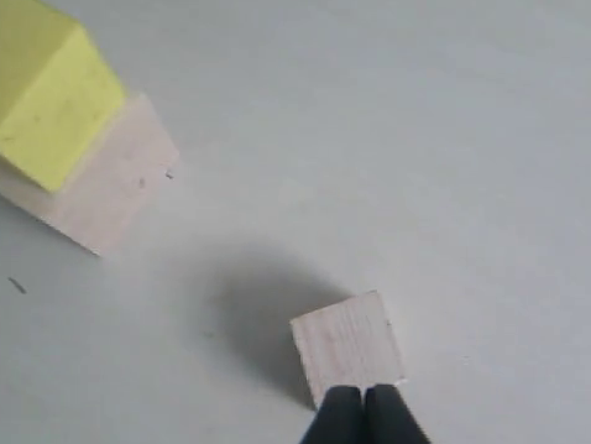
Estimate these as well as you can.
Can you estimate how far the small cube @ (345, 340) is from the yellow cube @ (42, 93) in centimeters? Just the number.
17.5

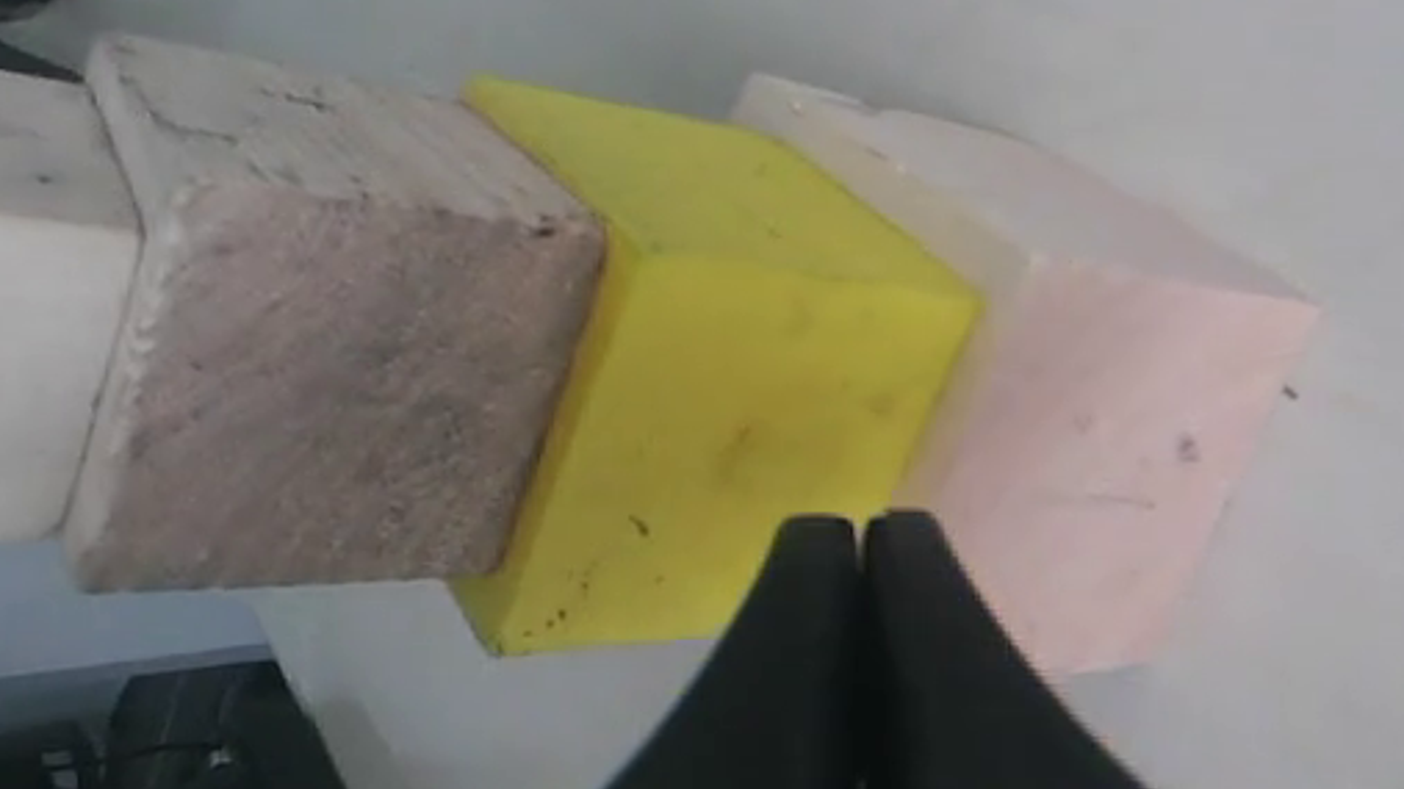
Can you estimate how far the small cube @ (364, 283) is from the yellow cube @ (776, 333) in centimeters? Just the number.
5.3

